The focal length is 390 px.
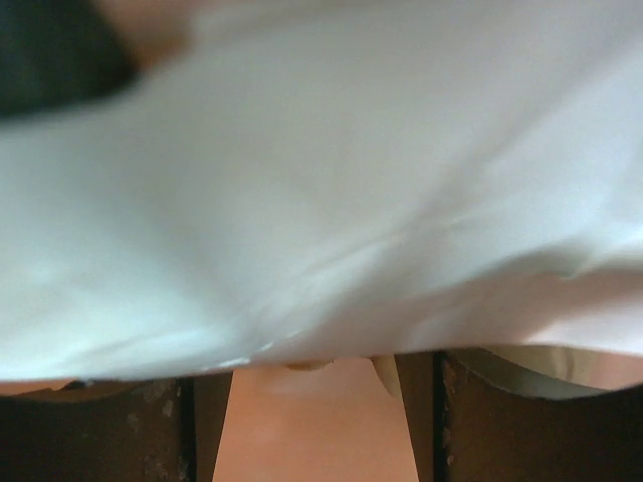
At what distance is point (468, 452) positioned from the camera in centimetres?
7.4

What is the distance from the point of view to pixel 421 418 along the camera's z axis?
4.12 inches

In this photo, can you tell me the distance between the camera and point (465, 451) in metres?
0.07

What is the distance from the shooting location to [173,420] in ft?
0.26

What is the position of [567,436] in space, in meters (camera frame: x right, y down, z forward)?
(0.031, 0.025, 0.049)

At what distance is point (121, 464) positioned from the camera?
6.4 centimetres

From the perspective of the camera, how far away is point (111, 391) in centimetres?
5.7

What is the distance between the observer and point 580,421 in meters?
0.05

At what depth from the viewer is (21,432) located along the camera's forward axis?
0.146 feet

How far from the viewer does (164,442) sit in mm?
76
